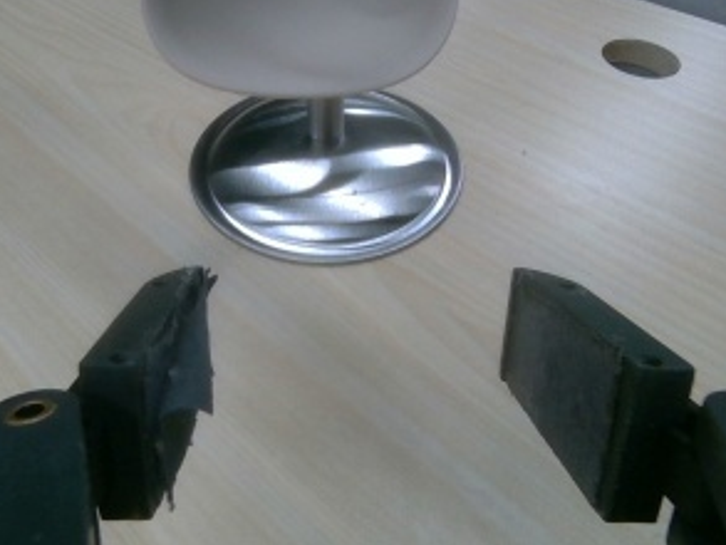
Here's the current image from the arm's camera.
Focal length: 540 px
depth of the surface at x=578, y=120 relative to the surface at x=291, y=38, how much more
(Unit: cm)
12.8cm
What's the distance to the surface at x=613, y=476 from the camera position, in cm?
7.6cm
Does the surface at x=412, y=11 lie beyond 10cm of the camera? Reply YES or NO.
YES
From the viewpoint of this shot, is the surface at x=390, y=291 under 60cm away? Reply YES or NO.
YES
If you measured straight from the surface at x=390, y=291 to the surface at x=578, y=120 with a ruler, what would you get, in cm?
17.3cm
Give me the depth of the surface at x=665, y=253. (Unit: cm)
27.1cm
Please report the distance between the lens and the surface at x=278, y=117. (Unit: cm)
30.3cm
